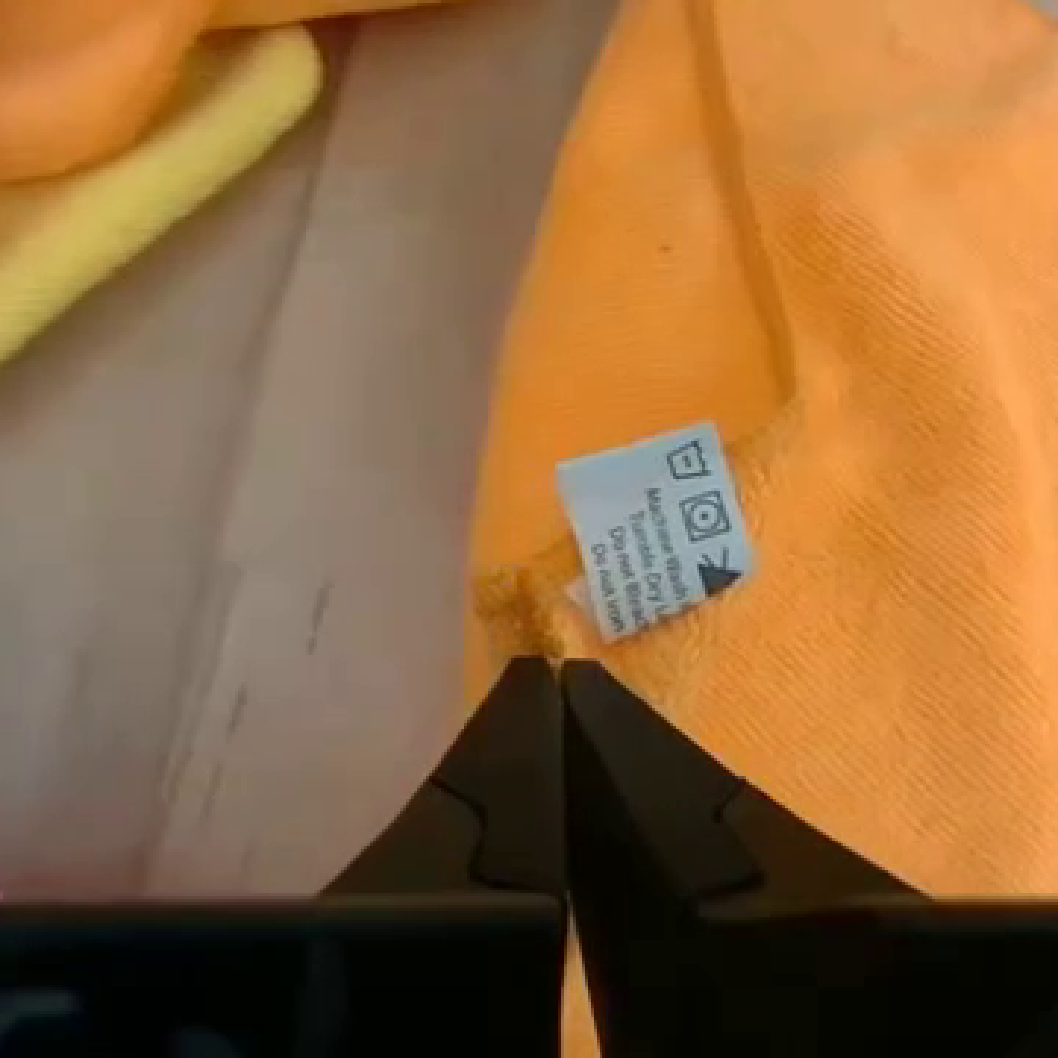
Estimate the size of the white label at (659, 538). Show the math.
Real span ≈ 2.3 cm
Edges: (633, 441), (680, 611)
Apparent span = √((680 − 633)² + (611 − 441)²) = 176 px
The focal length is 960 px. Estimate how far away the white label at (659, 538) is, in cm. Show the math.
Depth = focal length × real span ÷ apparent span = 960 × 2.3 ÷ 176 = 12.5 cm
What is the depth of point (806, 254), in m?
0.199
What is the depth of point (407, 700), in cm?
17.4
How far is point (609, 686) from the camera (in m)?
0.099
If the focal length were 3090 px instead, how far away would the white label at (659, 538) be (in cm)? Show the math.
Depth = focal length × real span ÷ apparent span = 3090 × 2.3 ÷ 176 = 40.4 cm
